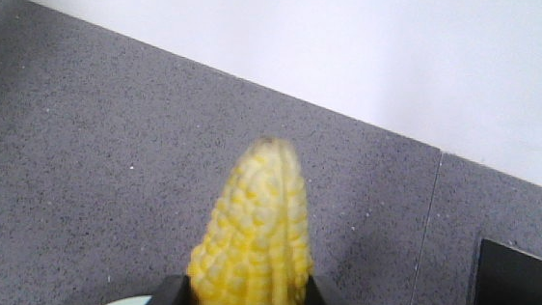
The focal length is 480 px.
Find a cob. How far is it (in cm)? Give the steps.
Position in the image: (252, 264)
Edge pixels: (192, 288), (304, 289)
Size in pixels = √((304 - 192)² + (289 - 288)²) = 112 px
Actual size ≈ 2.5 cm
Distance from the camera = focal length · actual size / size in pixels = 480 · 2.5 / 112 = 10.7 cm
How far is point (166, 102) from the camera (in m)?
0.587
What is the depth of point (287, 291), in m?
0.106
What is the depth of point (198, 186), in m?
0.523
